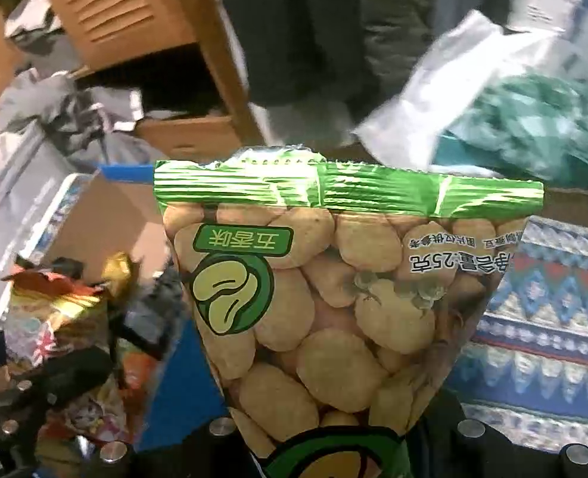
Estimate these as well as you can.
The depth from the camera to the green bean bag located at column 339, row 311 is 2.4 in.
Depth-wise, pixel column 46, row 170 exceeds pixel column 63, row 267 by 11.2 in.
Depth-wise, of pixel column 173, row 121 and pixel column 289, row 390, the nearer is pixel column 289, row 390.
